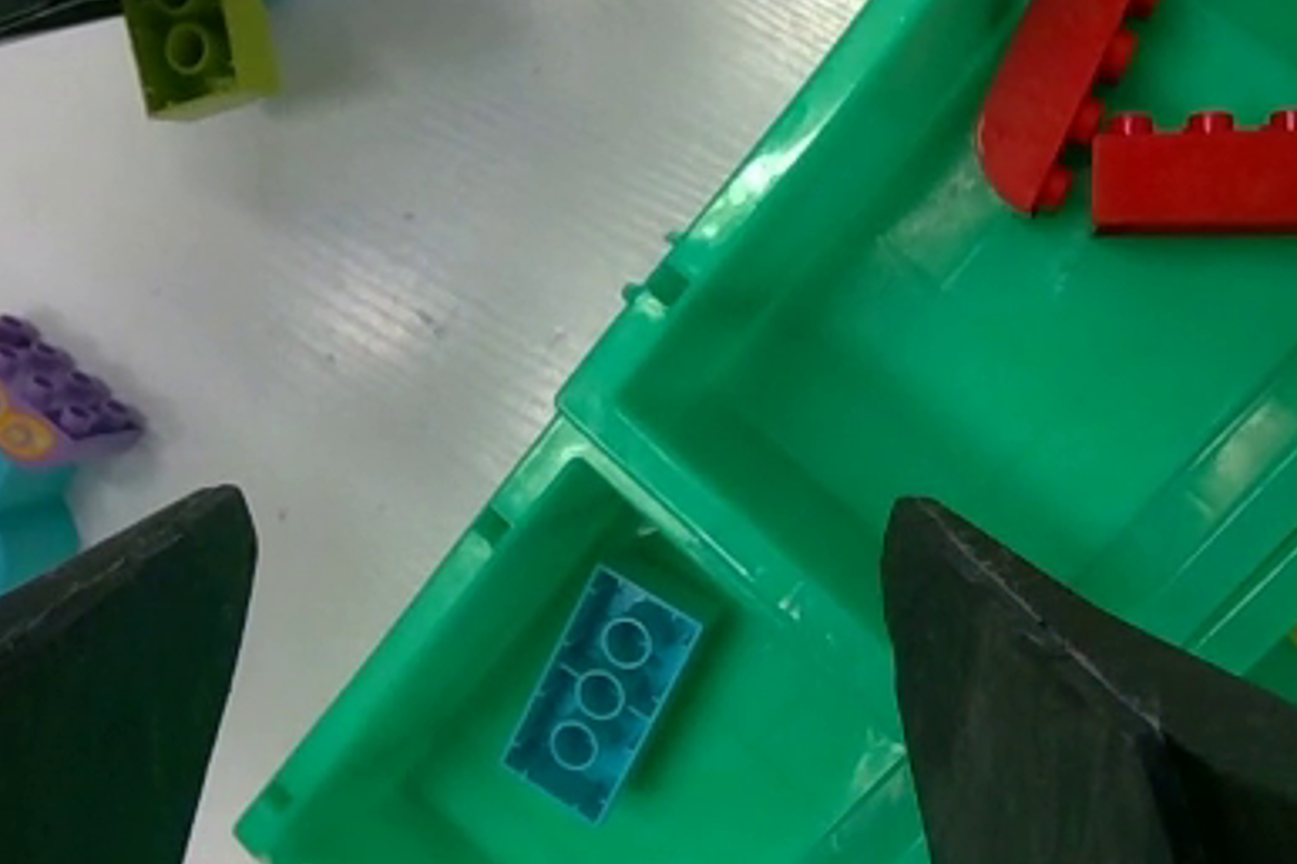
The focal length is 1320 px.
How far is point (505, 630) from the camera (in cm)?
34.8
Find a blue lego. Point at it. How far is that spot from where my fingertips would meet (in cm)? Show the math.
Where the fingertips would meet: pixel (559, 524), depth ≈ 14.9 cm
Blue lego: pixel (606, 694), depth ≈ 34.6 cm
Ahead = object depth − fingertip depth = 34.6 − 14.9 = 19.7 cm
Right of the fingertips ≈ 0.5 cm
Down from the fingertips ≈ 6.9 cm
Total distance = √(ahead² + right² + down²) = √(19.7² + 0.5² + 6.9²) = 20.9 cm
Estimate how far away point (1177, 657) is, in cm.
9.6
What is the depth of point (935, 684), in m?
0.125
